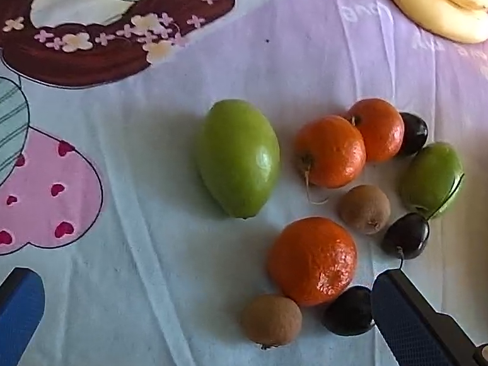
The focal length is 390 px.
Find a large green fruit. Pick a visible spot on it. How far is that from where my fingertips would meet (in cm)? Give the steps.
Where the fingertips would meet: pixel (205, 262), depth ≈ 13.1 cm
Large green fruit: pixel (237, 141), depth ≈ 16.6 cm
Forward = object depth − fingertip depth = 16.6 − 13.1 = 3.5 cm
Right of the fingertips ≈ 1.4 cm
Down from the fingertips ≈ -4.3 cm
Total distance = √(forward² + right² + down²) = √(3.5² + 1.4² + (-4.3)²) = 5.7 cm
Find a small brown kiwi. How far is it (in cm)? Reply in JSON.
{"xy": [366, 210], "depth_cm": 18.2}
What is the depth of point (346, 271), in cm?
15.9
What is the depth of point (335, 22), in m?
0.246
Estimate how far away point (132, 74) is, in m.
0.201
